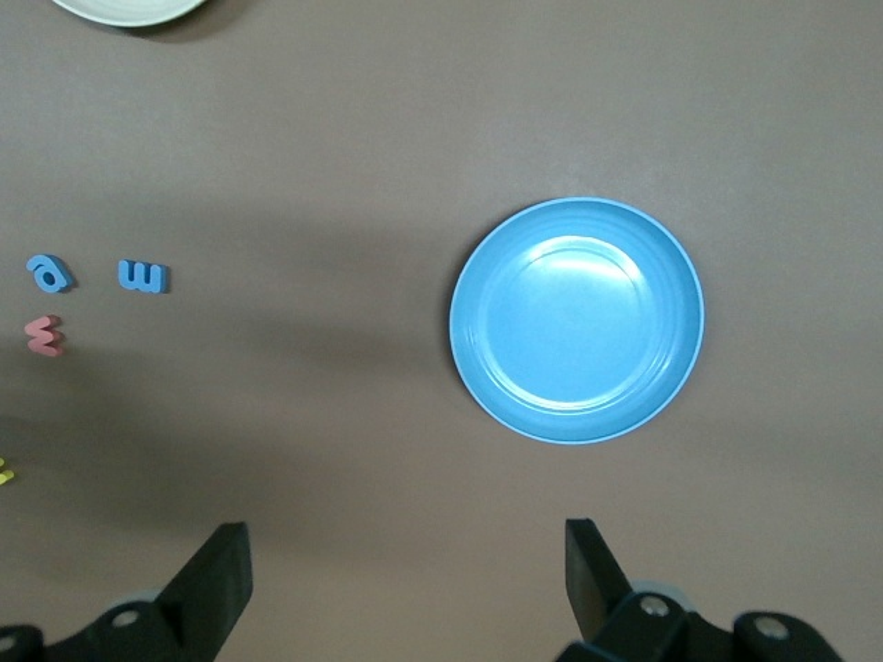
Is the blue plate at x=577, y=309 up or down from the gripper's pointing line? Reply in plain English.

To aim directly at the blue plate at x=577, y=309, the end effector must shift, in its own frame, up.

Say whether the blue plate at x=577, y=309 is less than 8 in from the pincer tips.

no

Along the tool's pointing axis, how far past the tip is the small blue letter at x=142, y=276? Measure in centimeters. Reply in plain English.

Depth-wise, along the approach, the small blue letter at x=142, y=276 lies in front of the fingers by 29.2 cm.

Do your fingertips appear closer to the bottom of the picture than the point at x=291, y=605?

No.

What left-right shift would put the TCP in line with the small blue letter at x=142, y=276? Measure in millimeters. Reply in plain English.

The lateral offset of the small blue letter at x=142, y=276 from the gripper fingertips is 238 mm left.

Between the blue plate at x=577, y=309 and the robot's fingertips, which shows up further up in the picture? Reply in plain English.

The blue plate at x=577, y=309 is further up in the picture.

